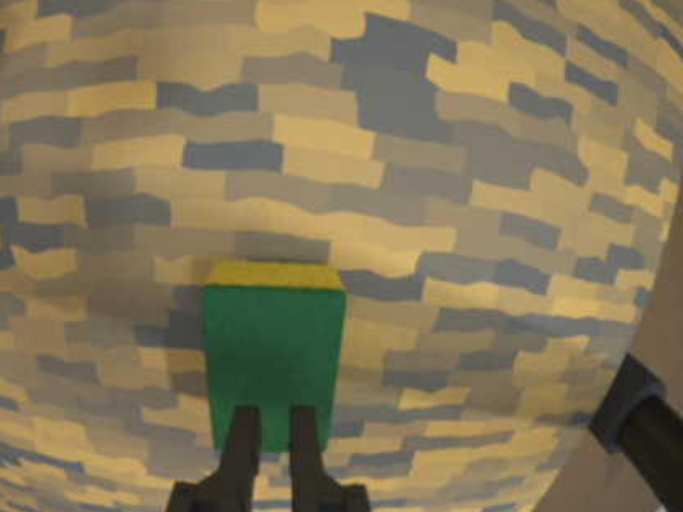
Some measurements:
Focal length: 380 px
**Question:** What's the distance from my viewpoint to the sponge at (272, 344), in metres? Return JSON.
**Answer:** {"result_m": 0.162}

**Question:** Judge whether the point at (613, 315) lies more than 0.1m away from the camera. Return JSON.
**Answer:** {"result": true}

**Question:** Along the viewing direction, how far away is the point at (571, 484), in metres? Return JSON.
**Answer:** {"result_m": 1.834}

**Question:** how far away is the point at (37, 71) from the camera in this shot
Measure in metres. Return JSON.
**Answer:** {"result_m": 0.139}

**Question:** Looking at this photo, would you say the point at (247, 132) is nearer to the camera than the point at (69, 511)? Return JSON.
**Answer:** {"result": true}

